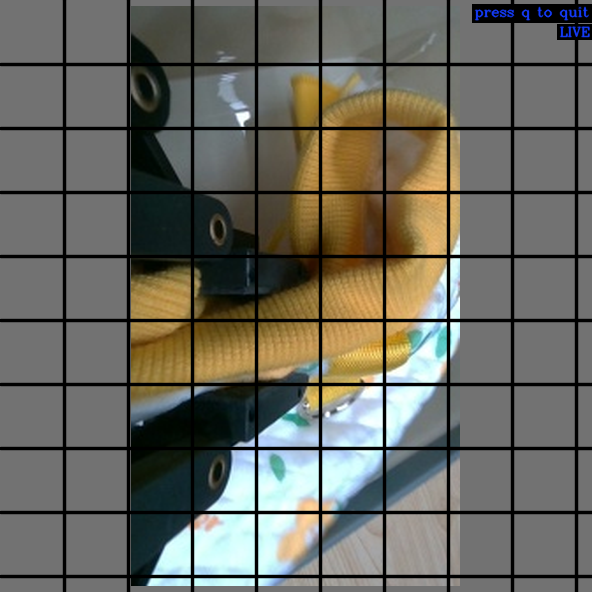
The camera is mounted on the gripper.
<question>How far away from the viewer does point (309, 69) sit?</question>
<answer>Depth: 0.188m.</answer>
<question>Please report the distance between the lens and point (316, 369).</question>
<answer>0.102m.</answer>
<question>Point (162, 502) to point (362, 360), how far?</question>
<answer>It comes to 0.061m.</answer>
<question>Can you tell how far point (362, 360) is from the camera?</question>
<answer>Somewhere near 0.102m.</answer>
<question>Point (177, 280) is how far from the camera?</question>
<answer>0.072m or so.</answer>
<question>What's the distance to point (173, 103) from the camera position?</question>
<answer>Maybe 0.165m.</answer>
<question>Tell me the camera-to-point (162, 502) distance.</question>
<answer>About 0.056m from the camera.</answer>
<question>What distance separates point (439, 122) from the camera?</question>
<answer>Roughly 0.089m.</answer>
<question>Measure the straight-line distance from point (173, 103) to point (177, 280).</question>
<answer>Estimated: 0.128m.</answer>
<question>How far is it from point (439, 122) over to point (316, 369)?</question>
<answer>I get 0.068m.</answer>
